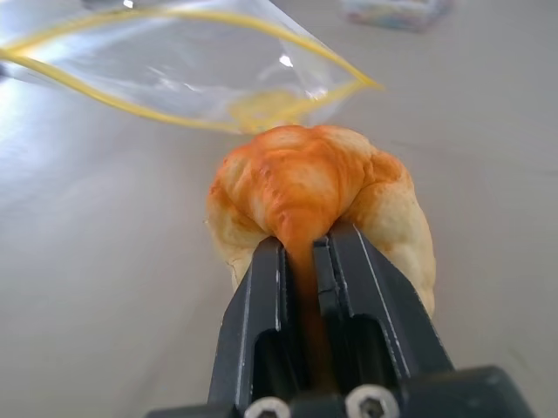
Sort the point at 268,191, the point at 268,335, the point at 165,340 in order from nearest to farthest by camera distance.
the point at 268,335 < the point at 268,191 < the point at 165,340

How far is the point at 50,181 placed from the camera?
215mm

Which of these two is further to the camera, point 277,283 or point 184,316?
point 184,316

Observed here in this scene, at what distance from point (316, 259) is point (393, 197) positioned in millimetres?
39

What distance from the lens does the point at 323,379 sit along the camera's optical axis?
6.6 centimetres

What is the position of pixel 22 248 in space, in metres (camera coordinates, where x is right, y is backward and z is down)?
(-0.137, -0.181, 0.021)

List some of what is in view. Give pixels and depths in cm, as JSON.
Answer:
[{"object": "soft bun", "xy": [317, 196], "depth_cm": 8.5}]

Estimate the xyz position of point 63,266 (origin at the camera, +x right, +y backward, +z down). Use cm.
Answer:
(-10.8, -17.1, 2.9)

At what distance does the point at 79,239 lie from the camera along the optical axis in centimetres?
18.1

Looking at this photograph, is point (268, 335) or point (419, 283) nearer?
point (268, 335)

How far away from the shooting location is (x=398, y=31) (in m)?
0.326

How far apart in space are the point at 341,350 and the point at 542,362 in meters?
0.095

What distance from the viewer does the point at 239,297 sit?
6.9 cm

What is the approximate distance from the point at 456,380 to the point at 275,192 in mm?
53

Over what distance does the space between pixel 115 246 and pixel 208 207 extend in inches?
3.58

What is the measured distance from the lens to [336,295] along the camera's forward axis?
6.5cm

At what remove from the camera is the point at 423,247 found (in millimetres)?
100

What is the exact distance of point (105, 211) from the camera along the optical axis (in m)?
0.193
